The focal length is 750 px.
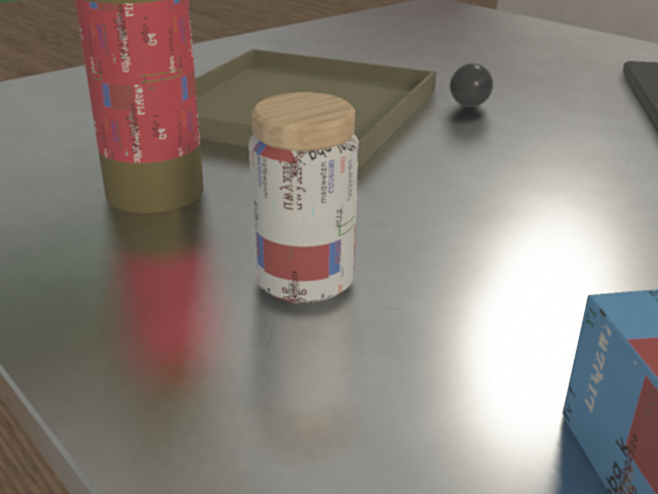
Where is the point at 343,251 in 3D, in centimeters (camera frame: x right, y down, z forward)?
(0.8, 0.2, 43.7)

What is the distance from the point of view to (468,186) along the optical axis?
0.597m

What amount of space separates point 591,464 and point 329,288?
0.173 m

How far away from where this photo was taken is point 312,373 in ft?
1.290

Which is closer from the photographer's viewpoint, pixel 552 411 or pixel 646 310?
pixel 646 310

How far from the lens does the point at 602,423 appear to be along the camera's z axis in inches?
12.87

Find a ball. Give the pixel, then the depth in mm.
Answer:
(471, 84), 732 mm

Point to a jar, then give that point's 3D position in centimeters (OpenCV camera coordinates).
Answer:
(303, 195), at (-1.4, -2.8, 40.8)

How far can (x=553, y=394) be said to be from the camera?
382 millimetres

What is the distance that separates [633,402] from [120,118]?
374mm

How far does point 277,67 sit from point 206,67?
0.085m

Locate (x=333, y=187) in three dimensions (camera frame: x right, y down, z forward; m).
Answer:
(0.002, -0.033, 0.411)

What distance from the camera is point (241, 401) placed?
14.72 inches

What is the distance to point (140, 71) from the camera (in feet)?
1.639

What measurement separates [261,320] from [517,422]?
15.5cm

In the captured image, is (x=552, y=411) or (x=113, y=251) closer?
(x=552, y=411)

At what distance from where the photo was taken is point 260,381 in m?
0.387

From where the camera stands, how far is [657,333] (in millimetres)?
308

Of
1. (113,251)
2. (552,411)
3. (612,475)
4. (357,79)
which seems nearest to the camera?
(612,475)
